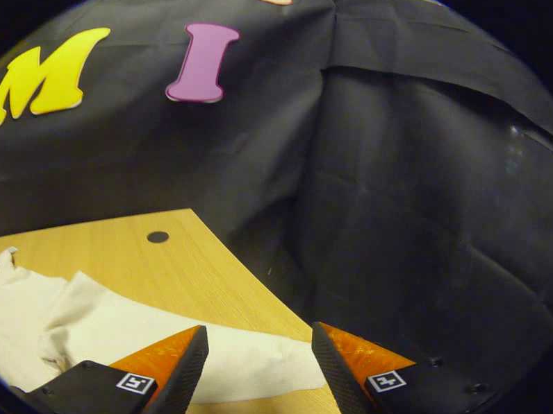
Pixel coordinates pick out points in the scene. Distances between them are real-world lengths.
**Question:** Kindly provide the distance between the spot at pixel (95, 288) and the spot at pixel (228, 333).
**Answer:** Approx. 23.7 centimetres.

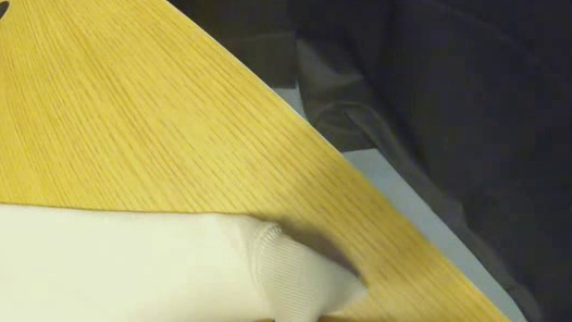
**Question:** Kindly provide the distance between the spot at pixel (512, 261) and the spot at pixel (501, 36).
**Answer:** Approx. 50.7 centimetres.

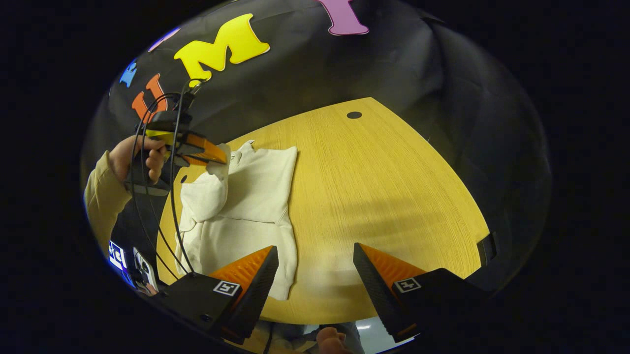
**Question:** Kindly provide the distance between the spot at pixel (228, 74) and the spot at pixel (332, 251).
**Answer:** Approx. 69.5 centimetres.

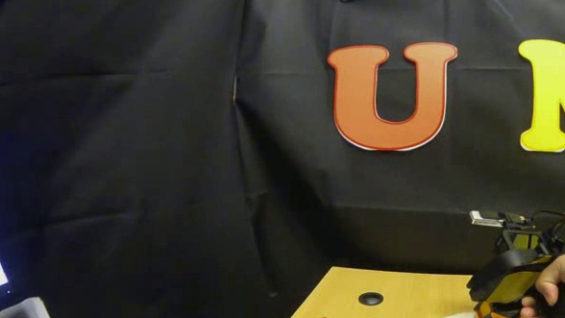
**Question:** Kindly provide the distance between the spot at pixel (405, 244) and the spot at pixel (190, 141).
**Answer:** Approx. 61.9 centimetres.

